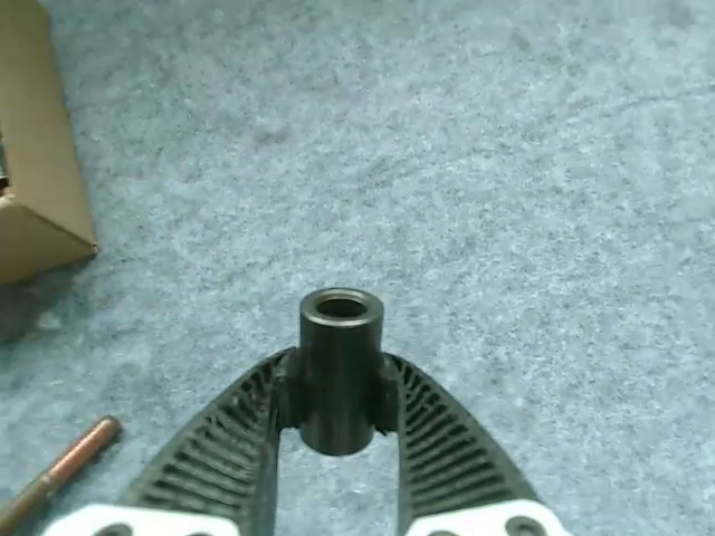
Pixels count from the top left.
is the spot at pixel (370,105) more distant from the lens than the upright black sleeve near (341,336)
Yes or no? yes
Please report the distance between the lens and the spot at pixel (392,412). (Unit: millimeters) 114
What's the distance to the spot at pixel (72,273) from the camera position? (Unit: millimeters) 220
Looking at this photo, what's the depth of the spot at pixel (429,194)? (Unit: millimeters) 218
